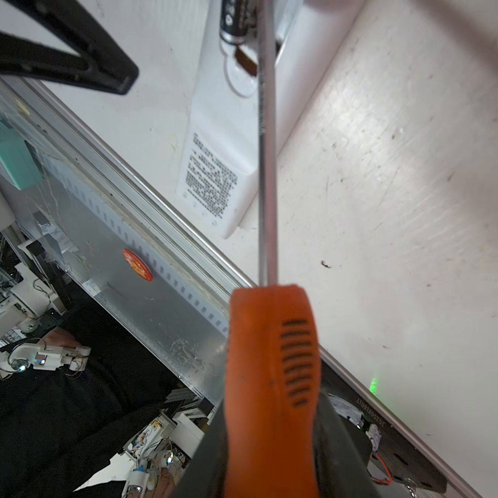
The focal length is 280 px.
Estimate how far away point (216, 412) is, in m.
0.066
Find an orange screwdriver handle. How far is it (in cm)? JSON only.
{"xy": [261, 476], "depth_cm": 5.3}
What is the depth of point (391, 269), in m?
0.150
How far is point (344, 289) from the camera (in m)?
0.180
